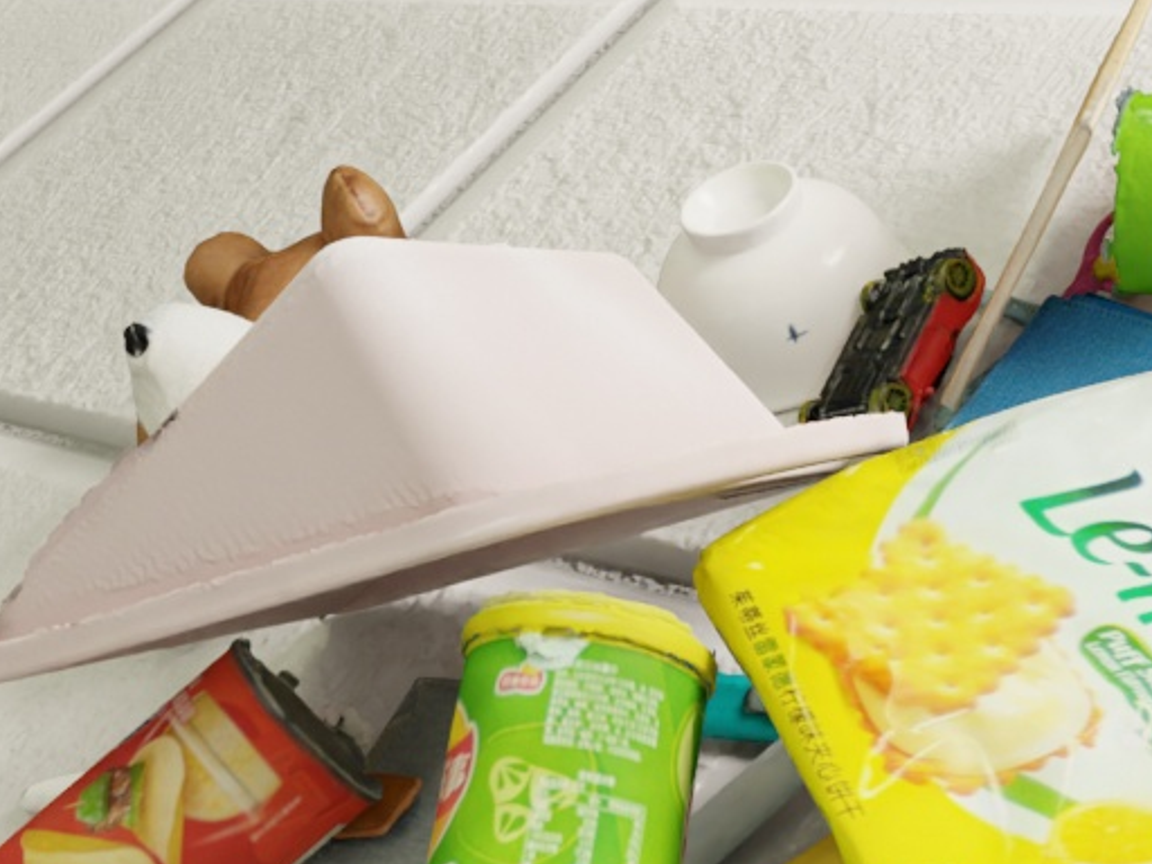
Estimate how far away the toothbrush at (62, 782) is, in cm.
75.4
